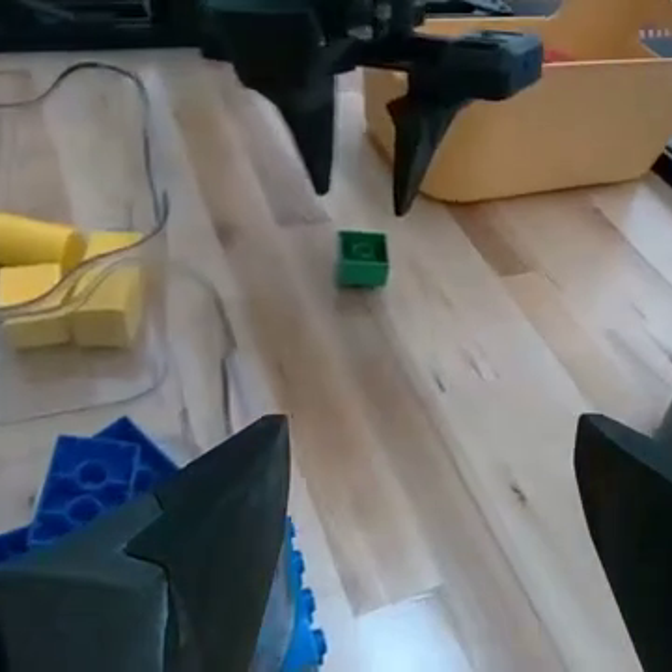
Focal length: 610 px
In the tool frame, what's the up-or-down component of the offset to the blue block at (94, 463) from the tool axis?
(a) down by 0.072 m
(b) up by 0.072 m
a
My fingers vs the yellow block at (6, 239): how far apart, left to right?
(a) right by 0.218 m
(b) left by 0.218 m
b
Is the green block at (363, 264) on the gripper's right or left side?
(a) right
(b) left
b
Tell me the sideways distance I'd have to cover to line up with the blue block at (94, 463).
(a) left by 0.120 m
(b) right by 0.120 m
a
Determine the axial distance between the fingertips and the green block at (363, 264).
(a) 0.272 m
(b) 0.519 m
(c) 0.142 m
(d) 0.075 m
a
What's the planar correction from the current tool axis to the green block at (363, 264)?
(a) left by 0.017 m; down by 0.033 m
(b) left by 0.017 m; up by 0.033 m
a
